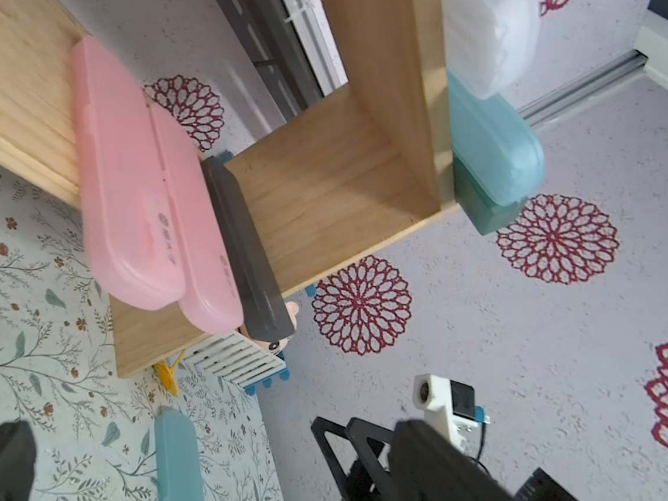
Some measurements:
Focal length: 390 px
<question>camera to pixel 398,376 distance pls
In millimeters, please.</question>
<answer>Around 858 millimeters.</answer>
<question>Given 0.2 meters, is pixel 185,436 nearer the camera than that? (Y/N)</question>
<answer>N</answer>
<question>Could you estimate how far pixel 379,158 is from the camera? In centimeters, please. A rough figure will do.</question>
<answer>Looks like 46 centimeters.</answer>
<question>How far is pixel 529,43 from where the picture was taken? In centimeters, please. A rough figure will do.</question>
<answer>21 centimeters from the camera.</answer>
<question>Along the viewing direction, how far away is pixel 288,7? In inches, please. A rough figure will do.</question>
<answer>Depth: 19 inches.</answer>
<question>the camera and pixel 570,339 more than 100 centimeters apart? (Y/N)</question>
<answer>N</answer>
